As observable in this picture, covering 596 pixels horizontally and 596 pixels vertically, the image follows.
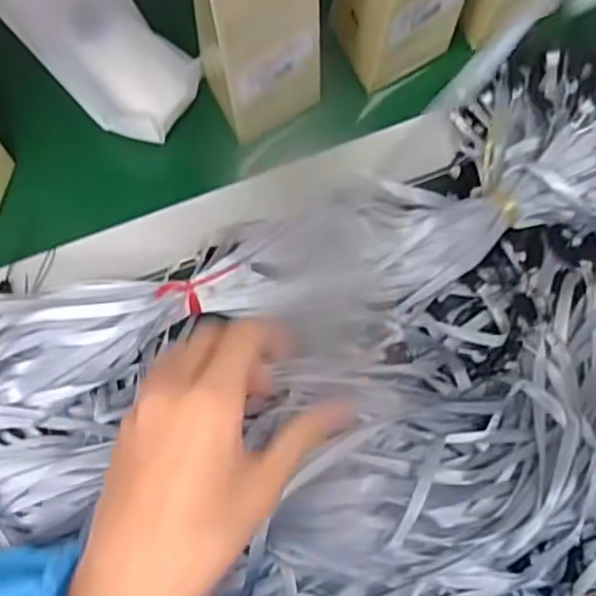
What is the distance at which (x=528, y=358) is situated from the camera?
1.371 ft

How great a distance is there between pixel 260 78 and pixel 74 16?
0.13m

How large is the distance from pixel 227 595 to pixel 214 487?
0.15 meters

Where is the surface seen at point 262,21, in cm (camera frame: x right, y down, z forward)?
(-2.1, -13.9, 34.9)

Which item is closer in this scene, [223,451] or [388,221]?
[223,451]

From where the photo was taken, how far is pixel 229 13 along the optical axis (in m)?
0.32

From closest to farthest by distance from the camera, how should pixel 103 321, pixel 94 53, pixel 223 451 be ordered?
pixel 223 451 → pixel 103 321 → pixel 94 53

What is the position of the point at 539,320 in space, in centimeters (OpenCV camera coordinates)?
(15.3, 1.9, 42.6)

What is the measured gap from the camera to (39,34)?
0.42 metres

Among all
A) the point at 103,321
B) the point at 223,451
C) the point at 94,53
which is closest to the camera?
the point at 223,451

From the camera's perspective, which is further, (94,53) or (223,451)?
(94,53)

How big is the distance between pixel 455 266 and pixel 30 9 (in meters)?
0.31

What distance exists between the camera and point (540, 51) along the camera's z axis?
45.2cm

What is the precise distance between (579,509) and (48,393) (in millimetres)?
333

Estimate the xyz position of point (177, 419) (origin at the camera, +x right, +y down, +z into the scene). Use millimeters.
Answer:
(-50, 51, 249)

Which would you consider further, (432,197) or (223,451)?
(432,197)

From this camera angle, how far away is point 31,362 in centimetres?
37.7

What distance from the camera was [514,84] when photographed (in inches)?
17.57

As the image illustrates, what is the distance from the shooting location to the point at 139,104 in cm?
42.6

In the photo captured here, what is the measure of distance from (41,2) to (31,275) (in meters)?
0.17

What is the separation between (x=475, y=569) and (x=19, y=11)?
17.76 inches

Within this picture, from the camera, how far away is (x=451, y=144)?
17.93 inches

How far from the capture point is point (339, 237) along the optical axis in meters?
0.41
